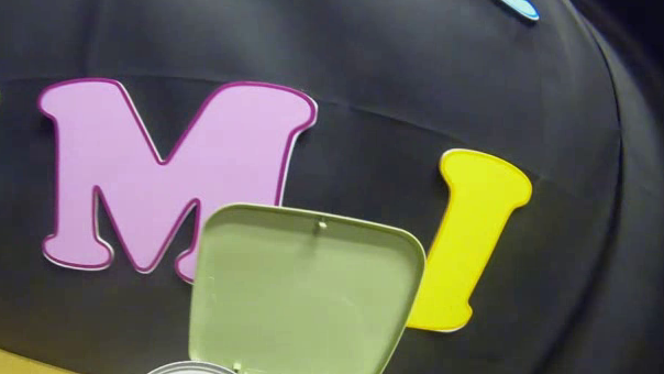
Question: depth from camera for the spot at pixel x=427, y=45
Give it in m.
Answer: Somewhere near 0.431 m.

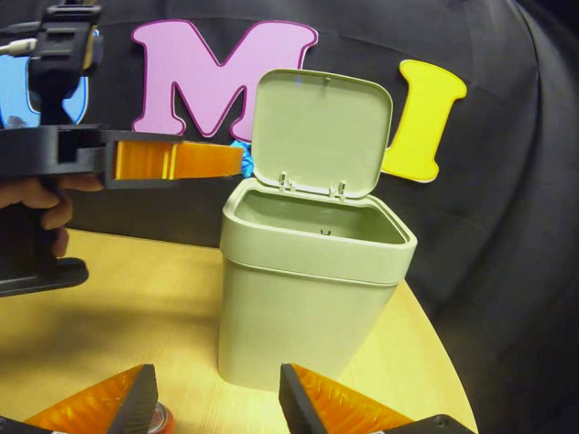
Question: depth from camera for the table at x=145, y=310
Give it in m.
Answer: Somewhere near 0.449 m.

